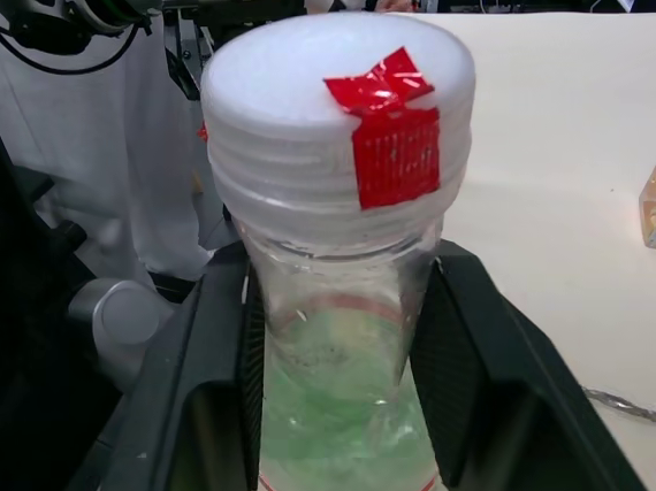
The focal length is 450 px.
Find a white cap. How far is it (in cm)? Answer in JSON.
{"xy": [281, 155], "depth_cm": 5.5}
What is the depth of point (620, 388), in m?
0.21
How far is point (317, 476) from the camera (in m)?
0.10
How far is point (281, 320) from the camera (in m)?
0.08
